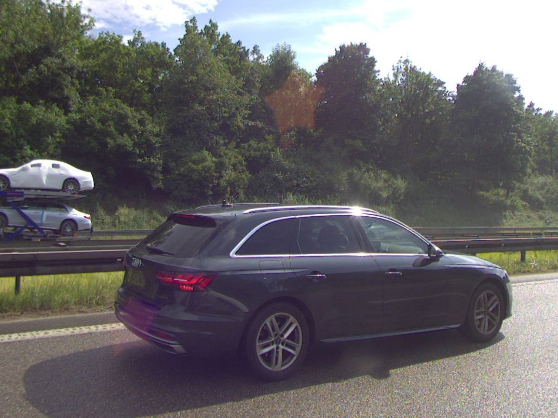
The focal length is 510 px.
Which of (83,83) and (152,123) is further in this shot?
(83,83)

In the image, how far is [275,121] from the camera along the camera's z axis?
170 ft

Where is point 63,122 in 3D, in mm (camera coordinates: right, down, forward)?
(-13916, -5399, 31861)

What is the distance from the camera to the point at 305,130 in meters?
59.9

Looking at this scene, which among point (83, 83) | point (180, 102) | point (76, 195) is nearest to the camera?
point (76, 195)

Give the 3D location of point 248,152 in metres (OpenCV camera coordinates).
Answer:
(-2.56, -4.44, 41.93)

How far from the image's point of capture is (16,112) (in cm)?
3133

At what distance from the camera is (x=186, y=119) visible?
128 feet

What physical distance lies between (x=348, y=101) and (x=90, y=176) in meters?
32.4

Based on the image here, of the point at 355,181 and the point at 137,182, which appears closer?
the point at 137,182

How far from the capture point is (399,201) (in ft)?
157

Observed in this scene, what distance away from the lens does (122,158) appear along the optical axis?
36.3 meters

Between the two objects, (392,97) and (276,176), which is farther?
(392,97)

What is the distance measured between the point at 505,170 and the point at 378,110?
43.9 feet

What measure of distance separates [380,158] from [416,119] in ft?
17.7

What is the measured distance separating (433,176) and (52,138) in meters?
41.2

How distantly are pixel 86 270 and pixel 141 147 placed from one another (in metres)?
32.6

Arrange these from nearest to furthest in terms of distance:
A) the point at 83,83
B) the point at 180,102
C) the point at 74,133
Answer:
the point at 74,133 → the point at 83,83 → the point at 180,102

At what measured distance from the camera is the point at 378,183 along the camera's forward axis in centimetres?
4673

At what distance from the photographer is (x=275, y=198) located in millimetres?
35107

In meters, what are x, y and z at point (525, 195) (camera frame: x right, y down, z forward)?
(28.44, -1.59, 62.08)

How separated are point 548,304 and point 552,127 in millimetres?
78006

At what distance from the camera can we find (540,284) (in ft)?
32.0
